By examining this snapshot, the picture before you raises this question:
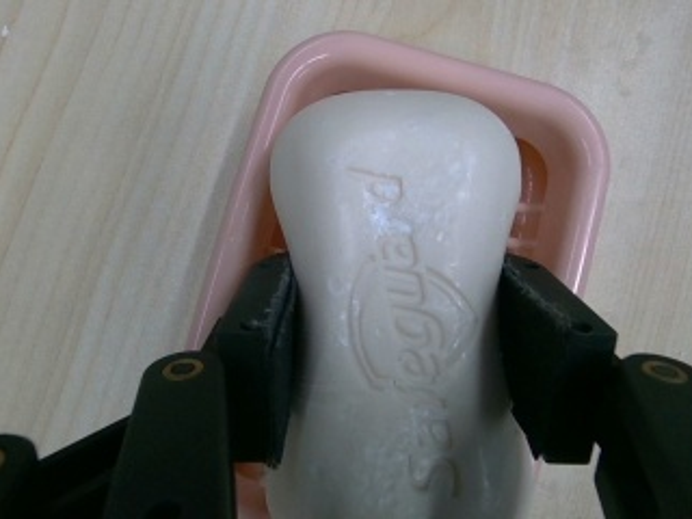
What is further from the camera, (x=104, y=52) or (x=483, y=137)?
(x=104, y=52)

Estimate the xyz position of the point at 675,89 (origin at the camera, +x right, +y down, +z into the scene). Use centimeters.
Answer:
(10.1, -5.2, 14.2)

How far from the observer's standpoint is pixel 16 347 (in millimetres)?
138

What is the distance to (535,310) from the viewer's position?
0.075 m

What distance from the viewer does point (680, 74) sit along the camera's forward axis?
5.59 inches

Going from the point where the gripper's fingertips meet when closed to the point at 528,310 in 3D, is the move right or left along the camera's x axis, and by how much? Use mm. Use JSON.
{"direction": "right", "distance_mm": 19}

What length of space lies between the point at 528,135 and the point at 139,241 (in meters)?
0.112

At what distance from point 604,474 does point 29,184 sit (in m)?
0.160

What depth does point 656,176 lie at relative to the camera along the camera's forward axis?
0.140 meters

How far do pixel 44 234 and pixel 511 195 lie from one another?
0.131 m

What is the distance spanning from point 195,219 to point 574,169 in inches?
4.06

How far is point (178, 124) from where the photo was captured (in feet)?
0.462

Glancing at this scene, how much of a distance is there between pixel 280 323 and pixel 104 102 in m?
0.107

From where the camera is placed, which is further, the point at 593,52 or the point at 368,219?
the point at 593,52

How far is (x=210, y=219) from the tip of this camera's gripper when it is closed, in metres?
0.061

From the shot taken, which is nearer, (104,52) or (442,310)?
(442,310)

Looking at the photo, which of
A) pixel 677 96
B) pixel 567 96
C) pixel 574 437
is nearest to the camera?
pixel 574 437

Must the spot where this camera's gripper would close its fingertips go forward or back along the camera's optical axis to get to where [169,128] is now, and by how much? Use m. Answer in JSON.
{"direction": "forward", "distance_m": 0.027}

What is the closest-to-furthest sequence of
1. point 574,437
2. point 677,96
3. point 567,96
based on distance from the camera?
point 574,437 < point 567,96 < point 677,96

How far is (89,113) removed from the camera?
0.463ft

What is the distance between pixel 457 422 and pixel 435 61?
0.082m

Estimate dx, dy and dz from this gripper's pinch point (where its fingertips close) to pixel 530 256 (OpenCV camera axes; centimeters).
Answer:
(3.5, -0.8, 0.3)

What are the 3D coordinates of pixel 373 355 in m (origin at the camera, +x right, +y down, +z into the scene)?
(0.004, 0.015, 0.073)

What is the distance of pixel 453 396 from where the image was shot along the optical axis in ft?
0.235

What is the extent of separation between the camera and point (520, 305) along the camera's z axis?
0.079 meters

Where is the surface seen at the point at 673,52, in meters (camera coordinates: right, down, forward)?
(0.101, -0.064, 0.142)

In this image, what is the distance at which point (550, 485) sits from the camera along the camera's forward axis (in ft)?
0.441
